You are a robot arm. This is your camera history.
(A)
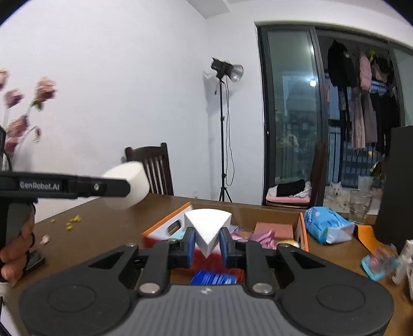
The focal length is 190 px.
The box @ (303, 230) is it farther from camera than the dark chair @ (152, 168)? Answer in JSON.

{"answer": false}

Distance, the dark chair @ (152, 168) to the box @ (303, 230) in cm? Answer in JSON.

{"answer_cm": 102}

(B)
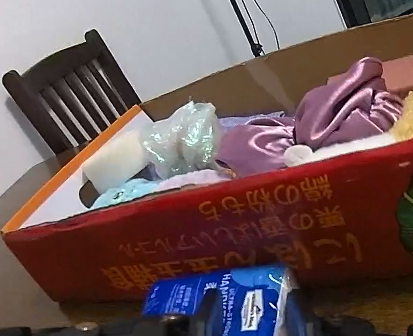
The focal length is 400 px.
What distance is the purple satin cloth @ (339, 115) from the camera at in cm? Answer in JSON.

{"answer_cm": 20}

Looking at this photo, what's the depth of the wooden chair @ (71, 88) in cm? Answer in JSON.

{"answer_cm": 103}

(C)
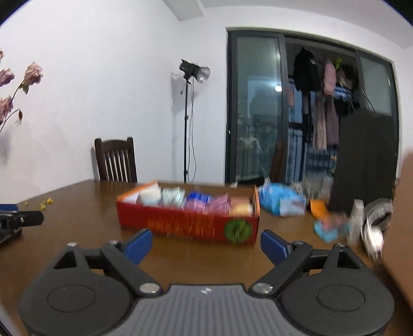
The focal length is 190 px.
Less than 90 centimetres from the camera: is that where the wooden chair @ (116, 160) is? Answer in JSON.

{"answer": false}

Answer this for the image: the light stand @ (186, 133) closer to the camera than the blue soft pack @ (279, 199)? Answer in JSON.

{"answer": false}

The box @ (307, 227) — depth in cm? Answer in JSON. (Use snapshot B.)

{"answer_cm": 15}

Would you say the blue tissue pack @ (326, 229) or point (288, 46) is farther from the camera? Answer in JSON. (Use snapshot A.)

{"answer": "point (288, 46)"}

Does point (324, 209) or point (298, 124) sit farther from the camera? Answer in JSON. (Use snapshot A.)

{"answer": "point (298, 124)"}

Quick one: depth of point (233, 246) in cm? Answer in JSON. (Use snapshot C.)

{"answer_cm": 37}

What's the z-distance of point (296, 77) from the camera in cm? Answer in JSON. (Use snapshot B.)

{"answer_cm": 35}

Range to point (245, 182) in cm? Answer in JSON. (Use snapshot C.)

{"answer_cm": 183}

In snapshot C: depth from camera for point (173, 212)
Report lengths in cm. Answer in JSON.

{"answer_cm": 38}

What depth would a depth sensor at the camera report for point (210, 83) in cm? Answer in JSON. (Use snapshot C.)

{"answer_cm": 184}

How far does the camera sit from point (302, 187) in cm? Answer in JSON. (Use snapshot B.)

{"answer_cm": 15}

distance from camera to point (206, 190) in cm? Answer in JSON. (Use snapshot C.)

{"answer_cm": 59}

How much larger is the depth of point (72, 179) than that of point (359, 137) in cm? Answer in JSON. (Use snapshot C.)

{"answer_cm": 47}

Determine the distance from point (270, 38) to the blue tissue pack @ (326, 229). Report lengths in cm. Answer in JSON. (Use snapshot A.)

{"answer_cm": 210}

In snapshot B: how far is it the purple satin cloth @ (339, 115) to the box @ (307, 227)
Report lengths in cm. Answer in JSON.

{"answer_cm": 8}

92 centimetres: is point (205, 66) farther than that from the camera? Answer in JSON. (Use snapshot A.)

{"answer": true}

